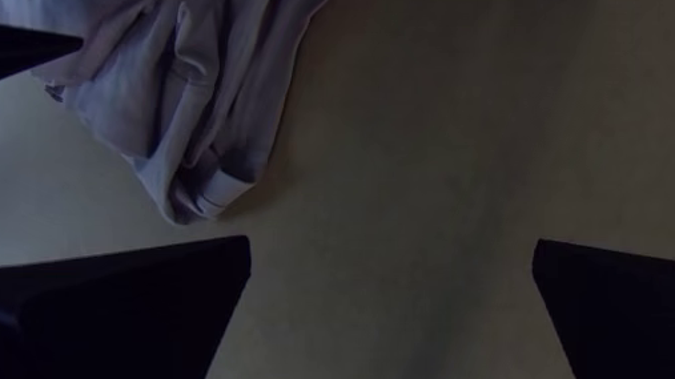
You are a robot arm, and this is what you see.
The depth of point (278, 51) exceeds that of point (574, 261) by 182 mm.
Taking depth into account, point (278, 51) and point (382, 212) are 113 mm apart.
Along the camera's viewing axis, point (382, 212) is 253 mm out.
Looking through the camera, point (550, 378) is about 227 mm away.
